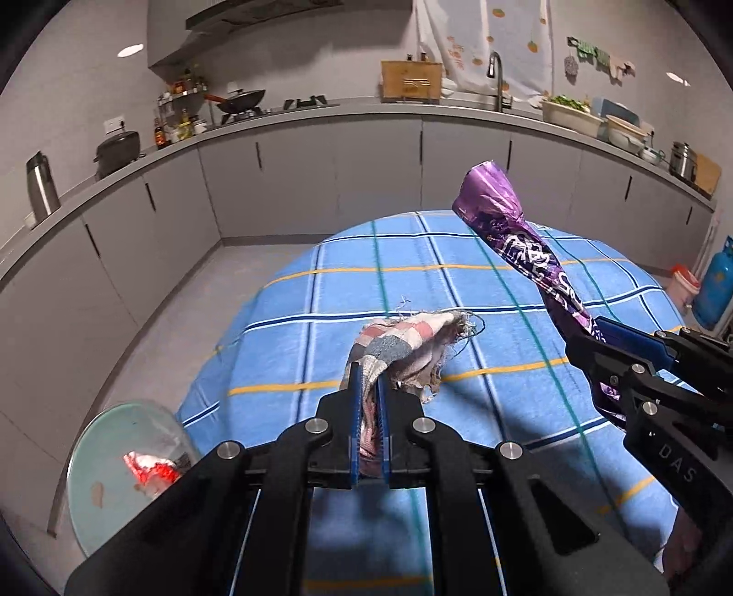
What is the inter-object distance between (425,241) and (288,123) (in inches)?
46.48

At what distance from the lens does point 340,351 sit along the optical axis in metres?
0.253

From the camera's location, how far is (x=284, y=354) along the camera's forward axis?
0.822 ft

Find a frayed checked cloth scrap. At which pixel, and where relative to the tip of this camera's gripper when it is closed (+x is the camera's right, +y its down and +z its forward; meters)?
(403,344), offset (0.016, -0.017, -0.013)

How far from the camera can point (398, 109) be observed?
1047 millimetres

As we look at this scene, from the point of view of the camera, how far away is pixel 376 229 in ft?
1.406

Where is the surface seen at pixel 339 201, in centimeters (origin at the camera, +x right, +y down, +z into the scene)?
(-14.3, -52.1, 141.4)

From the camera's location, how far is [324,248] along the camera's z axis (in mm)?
383

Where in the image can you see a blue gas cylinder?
(715, 284)

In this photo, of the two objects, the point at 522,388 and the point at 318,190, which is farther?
the point at 318,190

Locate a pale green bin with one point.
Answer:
(124, 468)

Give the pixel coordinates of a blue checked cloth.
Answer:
(458,284)

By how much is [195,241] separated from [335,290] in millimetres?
1496

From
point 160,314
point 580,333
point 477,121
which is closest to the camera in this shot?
point 580,333

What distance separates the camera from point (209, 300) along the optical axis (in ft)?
4.248

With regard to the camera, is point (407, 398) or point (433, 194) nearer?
point (407, 398)

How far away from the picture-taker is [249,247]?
167.3cm

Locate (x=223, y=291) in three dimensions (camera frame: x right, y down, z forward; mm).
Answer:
(-754, -55, 1351)

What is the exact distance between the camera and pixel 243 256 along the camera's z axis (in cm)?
159.6

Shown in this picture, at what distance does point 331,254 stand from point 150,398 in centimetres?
105.9

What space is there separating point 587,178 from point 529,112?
24.58 inches
